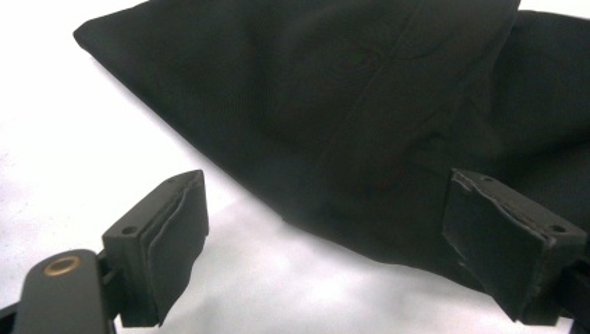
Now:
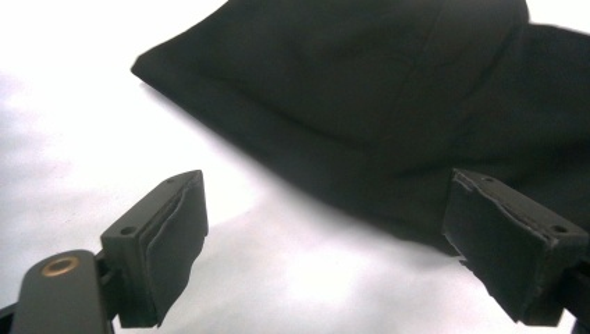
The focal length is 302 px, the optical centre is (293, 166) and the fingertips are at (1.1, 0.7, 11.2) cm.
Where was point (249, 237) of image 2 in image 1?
[227, 236]
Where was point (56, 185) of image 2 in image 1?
[7, 174]
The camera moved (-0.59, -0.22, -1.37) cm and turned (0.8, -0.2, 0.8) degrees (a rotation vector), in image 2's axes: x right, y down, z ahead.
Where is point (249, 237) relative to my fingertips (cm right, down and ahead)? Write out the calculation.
Same point in image 1: (227, 236)
Lens distortion: small
With the camera's turn undone = (227, 236) rotated by (-0.8, 0.2, -0.8) degrees = (229, 241)
Disparity in x = 229 - 249 = -20 px
Pixels from centre = 229 - 293 = -64 px
Depth = (focal length * move right - pixels from centre * move ahead) / disparity = (302 * (-0.59) - (-64) * (-1.37)) / (-20) = (-178.18 - 87.68) / (-20) = -265.86 / (-20) = 13.3 cm
Right of the camera = (x - centre x) * depth / focal length = (249 - 293) * 13.3 / 302 = -1.9 cm
Down from the camera = (y - centre y) * depth / focal length = (237 - 166) * 13.3 / 302 = 3.1 cm
From the fingertips = (right, down, depth) - fingertips = (-1.9, 3.1, 13.3) - (1.1, 0.7, 11.2) = (-3.0, 2.4, 2.1) cm
Would closing now pinch that exact spot? no
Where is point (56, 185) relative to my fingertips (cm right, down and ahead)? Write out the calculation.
Same point in image 1: (7, 174)
Lens distortion: small
With the camera's turn undone = (7, 174) rotated by (-0.8, 0.2, -0.8) degrees = (9, 182)
Disparity in x = 9 - 56 = -47 px
Pixels from centre = 9 - 293 = -284 px
Depth = (focal length * move right - pixels from centre * move ahead) / disparity = (302 * (-0.59) - (-284) * (-1.37)) / (-47) = (-178.18 - 389.08) / (-47) = -567.26 / (-47) = 12.1 cm
Right of the camera = (x - centre x) * depth / focal length = (56 - 293) * 12.1 / 302 = -9.5 cm
Down from the camera = (y - centre y) * depth / focal length = (185 - 166) * 12.1 / 302 = 0.8 cm
From the fingertips = (right, down, depth) - fingertips = (-9.5, 0.8, 12.1) - (1.1, 0.7, 11.2) = (-10.6, 0.1, 0.9) cm
Would closing now pinch that exact spot? no
